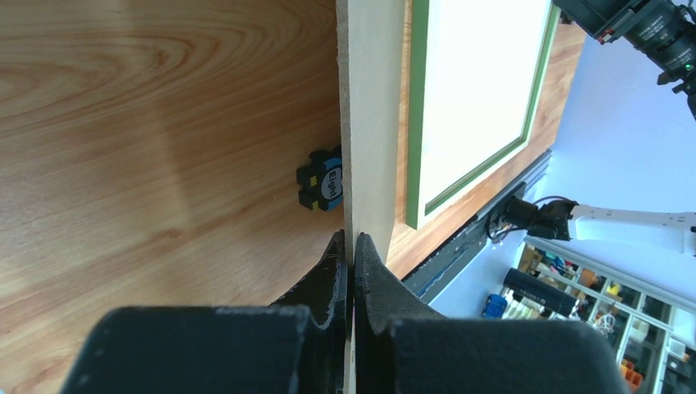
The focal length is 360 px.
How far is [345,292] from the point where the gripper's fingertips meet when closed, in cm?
6.2

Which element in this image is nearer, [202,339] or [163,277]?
[202,339]

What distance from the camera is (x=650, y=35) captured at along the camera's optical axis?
483mm

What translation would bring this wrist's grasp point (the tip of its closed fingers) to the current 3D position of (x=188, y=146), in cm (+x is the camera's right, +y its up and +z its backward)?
(-10.6, 5.2, -8.0)

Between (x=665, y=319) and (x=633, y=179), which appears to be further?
(x=665, y=319)

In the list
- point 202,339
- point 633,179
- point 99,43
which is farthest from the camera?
point 633,179

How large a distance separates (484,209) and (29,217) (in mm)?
710

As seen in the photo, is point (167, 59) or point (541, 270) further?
point (541, 270)

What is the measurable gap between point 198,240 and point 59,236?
83 millimetres

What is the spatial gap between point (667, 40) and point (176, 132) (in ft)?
2.04

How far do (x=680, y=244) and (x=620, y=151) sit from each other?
0.39m

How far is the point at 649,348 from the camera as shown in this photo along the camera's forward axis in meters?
3.92

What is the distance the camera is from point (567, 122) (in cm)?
95.2

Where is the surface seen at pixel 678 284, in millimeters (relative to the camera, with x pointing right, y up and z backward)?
(847, -219, -917)

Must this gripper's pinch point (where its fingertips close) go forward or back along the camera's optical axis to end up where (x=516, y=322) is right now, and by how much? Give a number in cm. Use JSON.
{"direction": "back", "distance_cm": 11.5}

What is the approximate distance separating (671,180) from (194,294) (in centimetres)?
107.5

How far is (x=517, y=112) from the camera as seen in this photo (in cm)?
65.2

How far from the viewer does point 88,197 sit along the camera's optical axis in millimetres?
197

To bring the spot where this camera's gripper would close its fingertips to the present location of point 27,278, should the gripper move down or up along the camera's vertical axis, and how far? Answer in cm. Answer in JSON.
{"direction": "down", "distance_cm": 2.5}

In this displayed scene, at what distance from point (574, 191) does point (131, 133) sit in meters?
1.12

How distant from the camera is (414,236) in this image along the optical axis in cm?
53.2

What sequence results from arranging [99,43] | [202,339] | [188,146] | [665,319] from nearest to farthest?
1. [202,339]
2. [99,43]
3. [188,146]
4. [665,319]

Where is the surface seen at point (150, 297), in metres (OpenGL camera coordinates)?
(-0.144, -0.069, -0.249)

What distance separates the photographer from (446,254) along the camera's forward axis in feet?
2.18

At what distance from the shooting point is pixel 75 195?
19.3 centimetres

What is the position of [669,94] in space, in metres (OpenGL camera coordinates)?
(0.708, 0.238, -0.789)

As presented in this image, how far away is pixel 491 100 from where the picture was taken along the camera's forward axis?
54.5 centimetres
